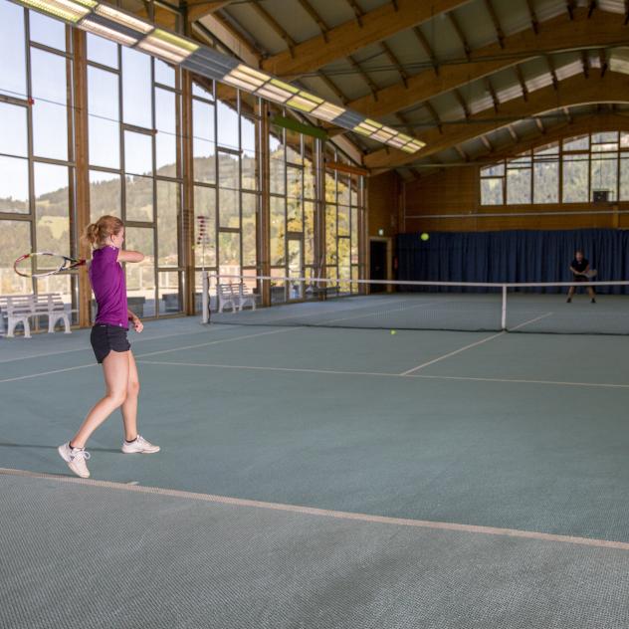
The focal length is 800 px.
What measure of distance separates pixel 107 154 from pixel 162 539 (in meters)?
14.9

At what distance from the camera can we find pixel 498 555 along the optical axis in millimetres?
3502

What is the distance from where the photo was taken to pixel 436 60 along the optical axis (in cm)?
2198

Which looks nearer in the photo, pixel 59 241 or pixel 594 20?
pixel 59 241

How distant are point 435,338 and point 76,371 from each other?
6551 mm

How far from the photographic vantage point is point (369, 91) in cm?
2444

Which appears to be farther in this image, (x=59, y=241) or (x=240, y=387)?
(x=59, y=241)

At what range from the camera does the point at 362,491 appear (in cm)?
467

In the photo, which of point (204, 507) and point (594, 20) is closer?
point (204, 507)

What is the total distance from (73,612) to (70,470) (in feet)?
7.76

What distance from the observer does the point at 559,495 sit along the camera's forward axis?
453 centimetres

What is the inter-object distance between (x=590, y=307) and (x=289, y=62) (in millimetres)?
11101

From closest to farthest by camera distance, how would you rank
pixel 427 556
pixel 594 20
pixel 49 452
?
pixel 427 556, pixel 49 452, pixel 594 20

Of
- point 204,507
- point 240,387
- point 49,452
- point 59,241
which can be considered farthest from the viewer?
point 59,241

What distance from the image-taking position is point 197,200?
67.9 feet

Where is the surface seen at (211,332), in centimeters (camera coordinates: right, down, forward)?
(-201, 36, 1561)

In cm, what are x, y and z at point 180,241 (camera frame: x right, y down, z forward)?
(-334, -183, 1997)

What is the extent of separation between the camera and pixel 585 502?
4.39 m

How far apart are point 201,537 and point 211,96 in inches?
741

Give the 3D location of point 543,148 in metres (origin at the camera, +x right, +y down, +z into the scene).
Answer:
(9.28, -6.71, 32.34)

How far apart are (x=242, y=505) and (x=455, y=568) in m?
1.35

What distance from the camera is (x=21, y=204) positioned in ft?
50.0

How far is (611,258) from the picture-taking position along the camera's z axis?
3206 centimetres
